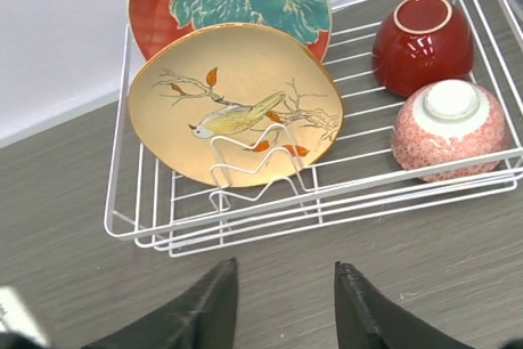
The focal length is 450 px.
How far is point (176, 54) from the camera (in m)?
0.37
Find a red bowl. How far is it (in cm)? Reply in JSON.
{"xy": [423, 43], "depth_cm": 45.7}
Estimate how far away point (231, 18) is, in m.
0.48
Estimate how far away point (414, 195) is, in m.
0.43
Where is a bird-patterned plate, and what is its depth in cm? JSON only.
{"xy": [205, 98], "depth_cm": 42.3}
